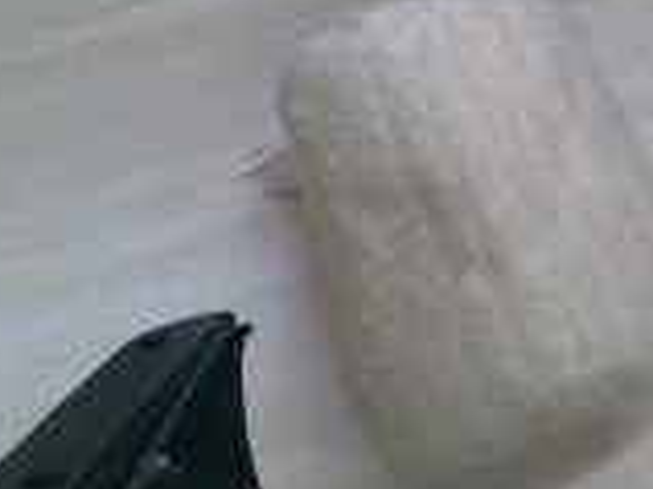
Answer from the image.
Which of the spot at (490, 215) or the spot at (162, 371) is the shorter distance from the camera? The spot at (162, 371).
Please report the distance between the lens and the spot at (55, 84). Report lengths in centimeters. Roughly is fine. 20 cm.
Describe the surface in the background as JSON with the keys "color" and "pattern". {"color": "pale whitish", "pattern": "faint streaks like wood grain"}
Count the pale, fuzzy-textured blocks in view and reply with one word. One
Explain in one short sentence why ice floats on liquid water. Ice floats because it is less dense than liquid water.
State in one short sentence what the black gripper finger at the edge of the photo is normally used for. It is used for grasping and holding objects.
